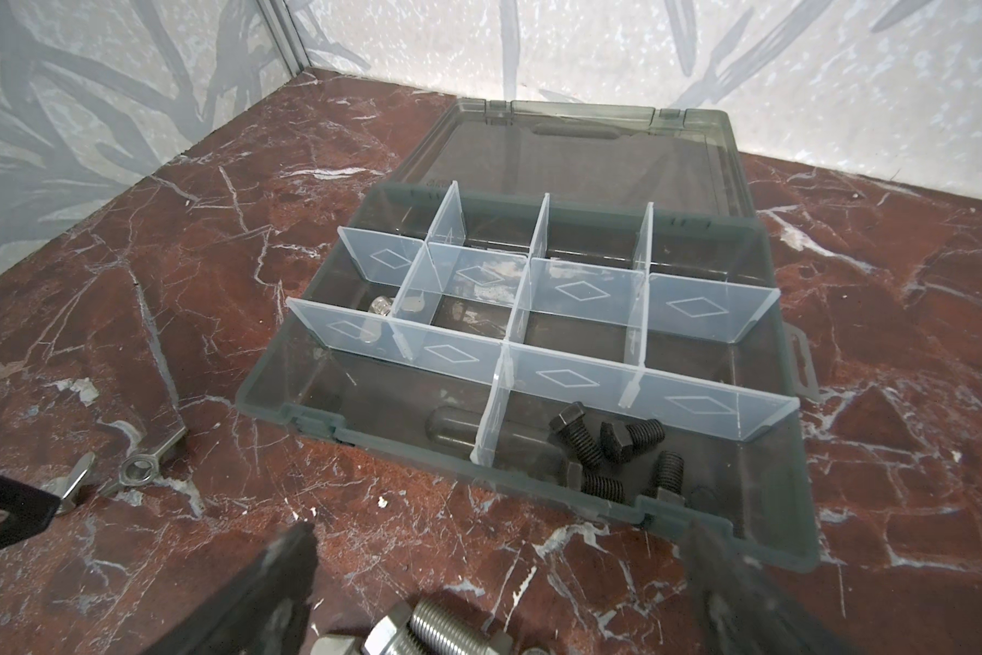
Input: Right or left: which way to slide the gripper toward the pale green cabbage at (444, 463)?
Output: I don't see the pale green cabbage anywhere in the frame.
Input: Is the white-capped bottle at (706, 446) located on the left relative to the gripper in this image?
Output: There isn't a white-capped bottle in this view.
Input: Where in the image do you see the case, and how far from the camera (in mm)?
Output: (280, 392), 242 millimeters
